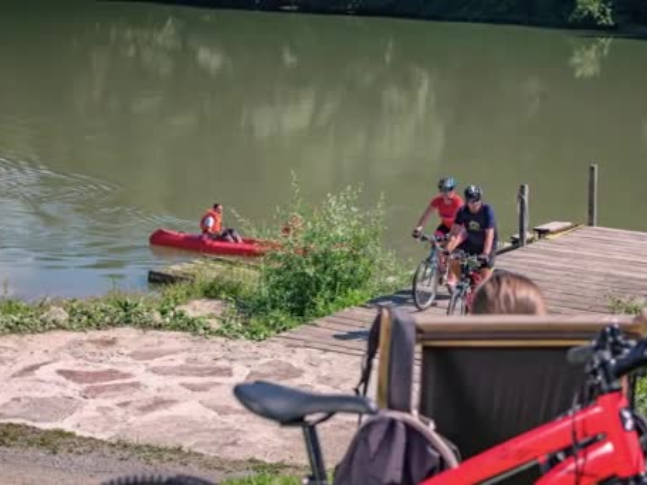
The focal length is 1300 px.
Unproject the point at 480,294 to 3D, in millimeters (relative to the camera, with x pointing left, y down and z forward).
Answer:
(-455, 150, 3767)

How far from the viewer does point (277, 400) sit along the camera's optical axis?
323cm

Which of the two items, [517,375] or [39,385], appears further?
[39,385]

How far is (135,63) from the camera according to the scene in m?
43.1

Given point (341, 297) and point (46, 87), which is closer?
point (341, 297)

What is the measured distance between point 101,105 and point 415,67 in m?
13.7

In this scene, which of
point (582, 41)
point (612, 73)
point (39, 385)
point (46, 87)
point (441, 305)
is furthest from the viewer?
point (582, 41)

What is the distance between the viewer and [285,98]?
37.0 m

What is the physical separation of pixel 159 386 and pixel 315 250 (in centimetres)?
449

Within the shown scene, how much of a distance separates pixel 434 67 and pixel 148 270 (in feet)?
89.4

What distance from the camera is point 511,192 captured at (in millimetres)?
25770

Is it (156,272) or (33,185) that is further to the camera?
(33,185)

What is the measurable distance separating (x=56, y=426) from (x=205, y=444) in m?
0.89

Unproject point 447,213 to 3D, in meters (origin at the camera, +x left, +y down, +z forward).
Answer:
(-1.18, -0.28, 12.32)

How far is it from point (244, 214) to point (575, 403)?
20.2m

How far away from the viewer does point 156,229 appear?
2210 cm

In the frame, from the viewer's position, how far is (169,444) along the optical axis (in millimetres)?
6797

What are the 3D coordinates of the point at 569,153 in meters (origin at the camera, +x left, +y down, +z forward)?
(-5.72, -2.06, 30.08)

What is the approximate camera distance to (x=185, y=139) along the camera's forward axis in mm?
30329

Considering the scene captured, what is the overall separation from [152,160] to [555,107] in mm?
13962

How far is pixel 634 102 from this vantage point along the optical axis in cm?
3781

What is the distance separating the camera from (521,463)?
10.2ft

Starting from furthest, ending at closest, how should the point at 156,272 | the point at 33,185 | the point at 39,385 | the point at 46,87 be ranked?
1. the point at 46,87
2. the point at 33,185
3. the point at 156,272
4. the point at 39,385
